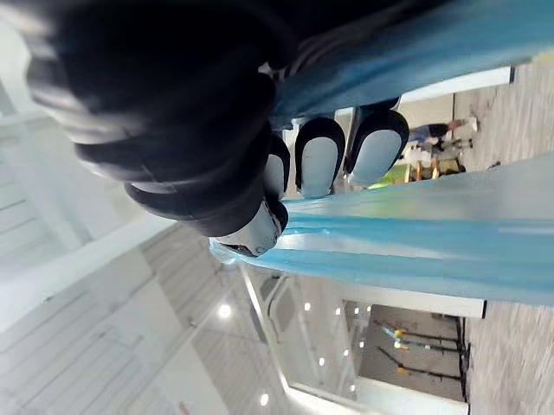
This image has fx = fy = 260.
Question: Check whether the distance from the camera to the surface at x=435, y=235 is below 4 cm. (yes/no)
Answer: No

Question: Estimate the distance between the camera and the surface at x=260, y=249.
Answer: Around 11.5 cm

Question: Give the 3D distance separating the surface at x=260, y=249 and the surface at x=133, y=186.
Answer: Around 6.1 cm

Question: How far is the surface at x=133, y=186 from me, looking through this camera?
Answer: Around 6.9 cm

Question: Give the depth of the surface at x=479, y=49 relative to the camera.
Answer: Around 6.7 cm

